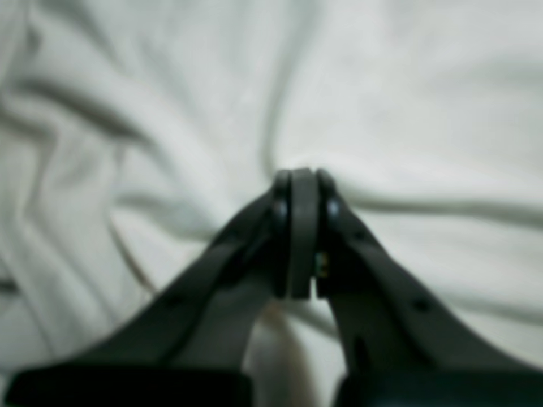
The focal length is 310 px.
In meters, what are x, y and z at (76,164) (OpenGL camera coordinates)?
(-0.085, 0.017, -0.142)

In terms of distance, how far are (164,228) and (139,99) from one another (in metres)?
0.056

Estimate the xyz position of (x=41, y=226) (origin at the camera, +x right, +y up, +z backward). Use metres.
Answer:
(-0.101, -0.010, -0.143)

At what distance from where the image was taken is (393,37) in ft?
0.426

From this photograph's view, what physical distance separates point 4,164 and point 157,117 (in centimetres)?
7.3

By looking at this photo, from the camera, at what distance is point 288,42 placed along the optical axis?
132mm

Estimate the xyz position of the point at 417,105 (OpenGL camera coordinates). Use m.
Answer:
(0.064, 0.043, -0.129)

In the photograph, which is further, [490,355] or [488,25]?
[488,25]

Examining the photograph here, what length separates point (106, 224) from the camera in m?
0.141

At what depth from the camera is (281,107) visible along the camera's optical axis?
0.437 ft

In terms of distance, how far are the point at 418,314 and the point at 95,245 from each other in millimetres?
134

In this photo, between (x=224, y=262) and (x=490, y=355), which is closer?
(x=490, y=355)

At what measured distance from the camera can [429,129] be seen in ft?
0.423

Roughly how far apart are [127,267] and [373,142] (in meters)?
0.121

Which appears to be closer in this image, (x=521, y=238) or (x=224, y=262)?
(x=224, y=262)

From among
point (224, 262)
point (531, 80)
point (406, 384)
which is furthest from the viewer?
point (531, 80)

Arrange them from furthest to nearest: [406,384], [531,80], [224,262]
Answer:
1. [531,80]
2. [224,262]
3. [406,384]

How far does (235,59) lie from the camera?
13.5 cm

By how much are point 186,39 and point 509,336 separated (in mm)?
199

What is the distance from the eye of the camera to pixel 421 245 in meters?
0.133

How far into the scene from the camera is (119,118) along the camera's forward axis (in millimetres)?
136

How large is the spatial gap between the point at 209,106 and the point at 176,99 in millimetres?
14

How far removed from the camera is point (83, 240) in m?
0.141
